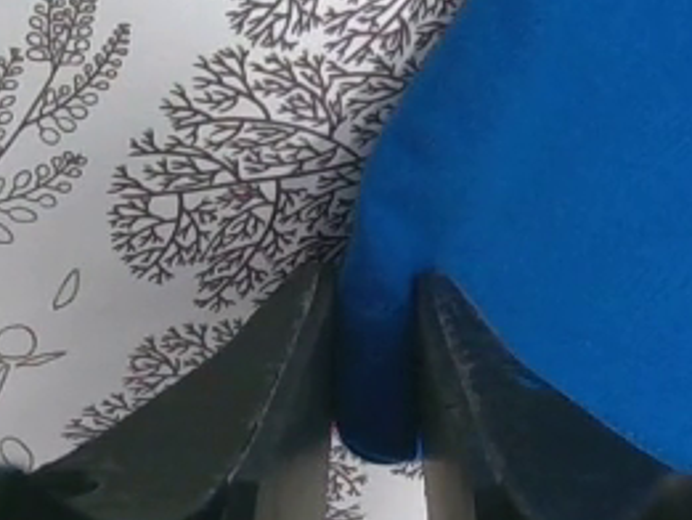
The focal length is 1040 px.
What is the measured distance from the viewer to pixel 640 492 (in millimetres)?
75

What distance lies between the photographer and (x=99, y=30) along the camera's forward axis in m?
0.12

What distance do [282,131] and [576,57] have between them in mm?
40

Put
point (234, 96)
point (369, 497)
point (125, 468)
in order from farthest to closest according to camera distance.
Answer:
point (369, 497) > point (234, 96) > point (125, 468)

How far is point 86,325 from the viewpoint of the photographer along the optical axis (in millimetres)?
146

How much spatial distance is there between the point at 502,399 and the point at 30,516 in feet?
0.21

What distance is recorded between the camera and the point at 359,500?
0.18 meters

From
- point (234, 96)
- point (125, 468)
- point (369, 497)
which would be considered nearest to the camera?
point (125, 468)

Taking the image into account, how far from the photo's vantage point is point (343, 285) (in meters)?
0.14

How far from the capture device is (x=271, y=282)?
15.0 centimetres

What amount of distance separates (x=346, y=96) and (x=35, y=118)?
39 millimetres

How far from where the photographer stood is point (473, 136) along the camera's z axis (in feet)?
0.45

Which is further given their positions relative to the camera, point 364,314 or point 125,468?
point 364,314

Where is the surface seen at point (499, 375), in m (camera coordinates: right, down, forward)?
(0.015, 0.011, 0.102)

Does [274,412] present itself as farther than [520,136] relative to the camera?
No

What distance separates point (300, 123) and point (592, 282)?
0.173 ft

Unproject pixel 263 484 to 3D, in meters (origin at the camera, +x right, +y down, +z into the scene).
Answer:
(-0.006, 0.016, 0.075)

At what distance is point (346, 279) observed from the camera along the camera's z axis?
14.1 centimetres

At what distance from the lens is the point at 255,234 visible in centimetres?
14.5

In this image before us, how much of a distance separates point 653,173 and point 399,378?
0.05m

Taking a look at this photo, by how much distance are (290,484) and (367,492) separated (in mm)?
92

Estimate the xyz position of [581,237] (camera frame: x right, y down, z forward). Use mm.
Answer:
(35, -3, 153)
